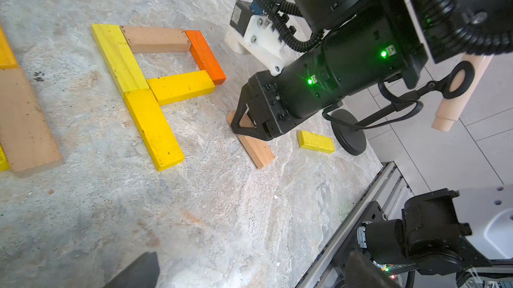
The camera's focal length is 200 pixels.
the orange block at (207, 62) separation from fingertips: 28.0 centimeters
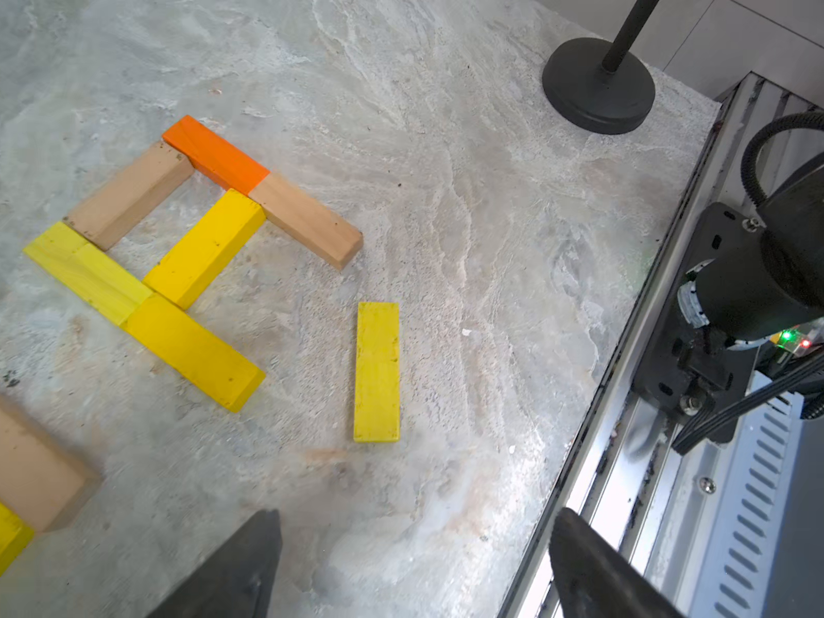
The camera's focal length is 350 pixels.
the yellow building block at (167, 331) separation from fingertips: 20.9 centimeters
